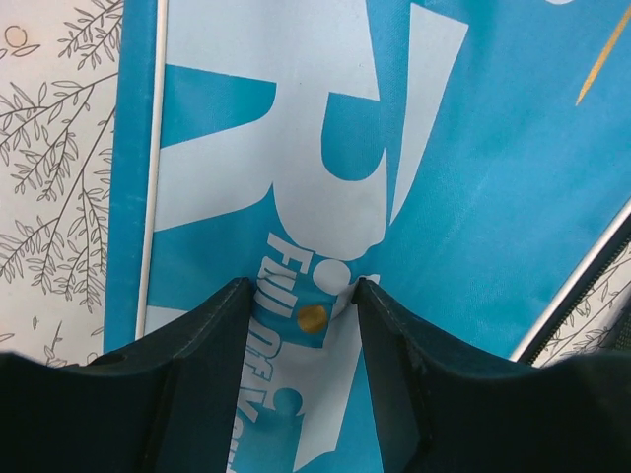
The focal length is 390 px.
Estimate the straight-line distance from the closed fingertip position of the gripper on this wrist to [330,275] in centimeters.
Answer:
1.1

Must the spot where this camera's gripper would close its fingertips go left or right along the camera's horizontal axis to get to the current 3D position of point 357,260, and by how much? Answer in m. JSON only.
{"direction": "right", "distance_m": 0.021}

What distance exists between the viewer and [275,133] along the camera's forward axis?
0.139 meters

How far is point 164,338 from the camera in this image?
0.288 feet

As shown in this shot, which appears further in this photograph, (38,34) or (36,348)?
(36,348)

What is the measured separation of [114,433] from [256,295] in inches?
4.01

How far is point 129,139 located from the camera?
5.60 inches

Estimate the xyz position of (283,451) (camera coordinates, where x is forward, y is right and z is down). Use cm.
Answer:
(17.5, -1.1, 9.7)

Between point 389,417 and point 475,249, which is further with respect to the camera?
point 475,249

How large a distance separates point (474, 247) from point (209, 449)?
4.57 inches

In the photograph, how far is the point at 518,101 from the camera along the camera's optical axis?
134mm

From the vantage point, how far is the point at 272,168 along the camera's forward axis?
5.61 inches

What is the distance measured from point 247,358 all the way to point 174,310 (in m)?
0.036

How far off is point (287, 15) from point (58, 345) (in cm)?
16.0

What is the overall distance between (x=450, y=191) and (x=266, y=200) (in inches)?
2.69

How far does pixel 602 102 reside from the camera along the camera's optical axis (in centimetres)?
13.5

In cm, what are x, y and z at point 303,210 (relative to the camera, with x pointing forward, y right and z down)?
(14.5, -0.2, -1.1)

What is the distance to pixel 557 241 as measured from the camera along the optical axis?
0.495 ft

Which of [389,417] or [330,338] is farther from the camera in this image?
[330,338]

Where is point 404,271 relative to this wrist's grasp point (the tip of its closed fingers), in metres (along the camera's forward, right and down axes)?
(0.002, 0.039, -0.006)

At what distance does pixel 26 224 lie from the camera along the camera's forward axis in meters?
0.150

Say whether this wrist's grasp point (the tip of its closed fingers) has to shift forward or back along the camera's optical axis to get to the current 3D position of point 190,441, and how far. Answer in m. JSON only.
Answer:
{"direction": "back", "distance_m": 0.073}

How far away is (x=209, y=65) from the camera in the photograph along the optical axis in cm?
13.5

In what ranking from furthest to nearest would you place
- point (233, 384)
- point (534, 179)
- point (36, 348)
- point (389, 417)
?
point (36, 348)
point (534, 179)
point (233, 384)
point (389, 417)

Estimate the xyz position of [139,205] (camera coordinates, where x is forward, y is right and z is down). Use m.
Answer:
(0.148, -0.065, -0.013)

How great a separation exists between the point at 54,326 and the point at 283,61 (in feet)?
0.463

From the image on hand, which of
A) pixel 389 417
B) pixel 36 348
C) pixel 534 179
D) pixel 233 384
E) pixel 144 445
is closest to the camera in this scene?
pixel 144 445
